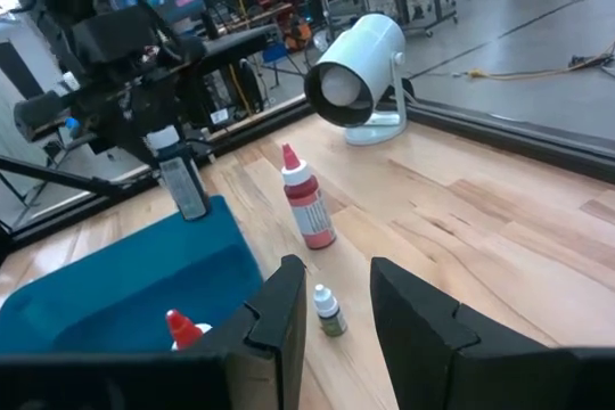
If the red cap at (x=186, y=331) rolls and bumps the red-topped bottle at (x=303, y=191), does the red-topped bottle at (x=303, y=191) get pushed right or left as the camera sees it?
right
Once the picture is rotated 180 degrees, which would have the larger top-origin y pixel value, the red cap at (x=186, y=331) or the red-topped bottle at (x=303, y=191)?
the red-topped bottle
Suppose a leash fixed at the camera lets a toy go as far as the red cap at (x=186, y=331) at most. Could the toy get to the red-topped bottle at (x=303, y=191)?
no
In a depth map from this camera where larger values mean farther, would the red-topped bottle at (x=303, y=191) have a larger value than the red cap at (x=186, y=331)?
yes
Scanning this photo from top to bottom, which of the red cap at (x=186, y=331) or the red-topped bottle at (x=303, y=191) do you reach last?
the red cap
